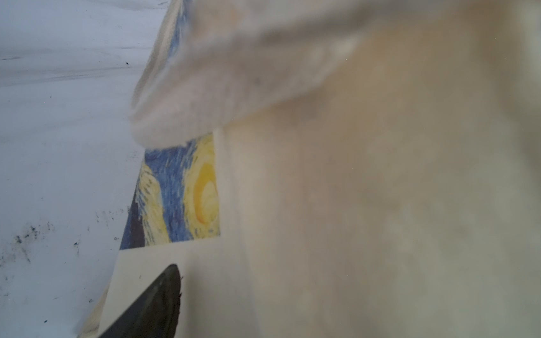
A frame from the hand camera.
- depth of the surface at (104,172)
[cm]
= 22.5
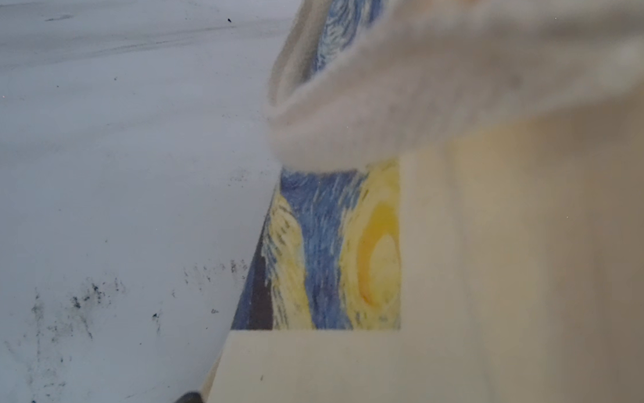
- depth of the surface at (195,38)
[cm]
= 32.6
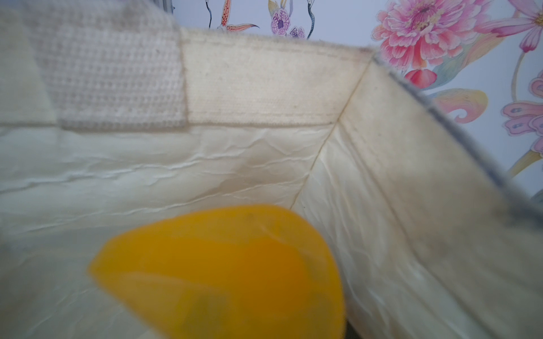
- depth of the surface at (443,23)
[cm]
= 25.1
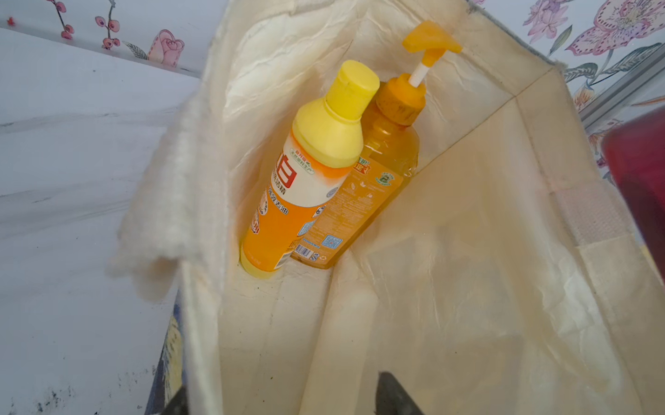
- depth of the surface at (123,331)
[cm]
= 26.1
